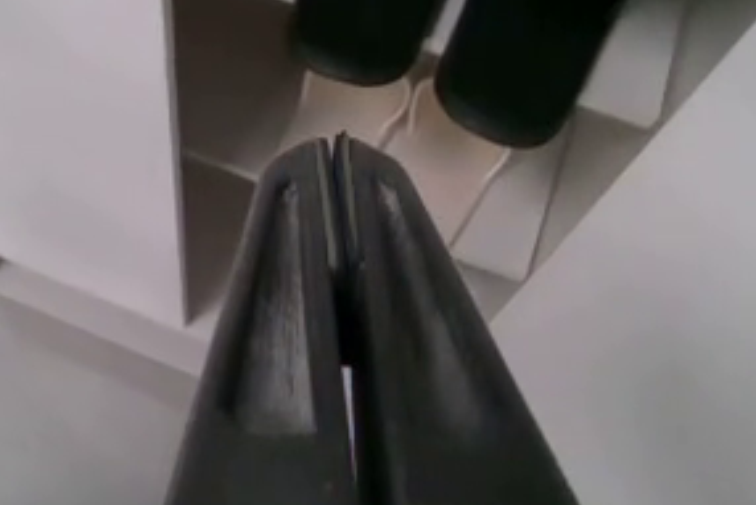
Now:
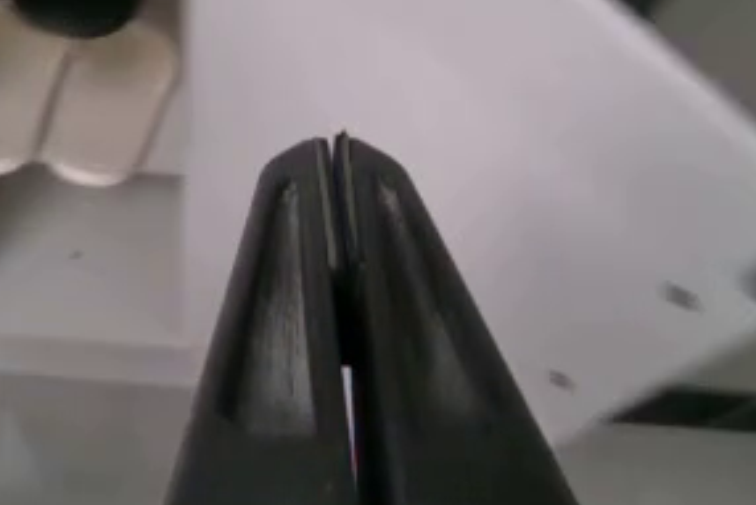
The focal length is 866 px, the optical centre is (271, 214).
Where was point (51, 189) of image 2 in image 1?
hidden
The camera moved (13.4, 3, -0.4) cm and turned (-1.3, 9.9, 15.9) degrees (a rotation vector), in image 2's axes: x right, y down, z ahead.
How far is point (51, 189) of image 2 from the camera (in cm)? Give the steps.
Match in image 1: hidden, so can't triangulate
Estimated depth ≈ 97.8 cm
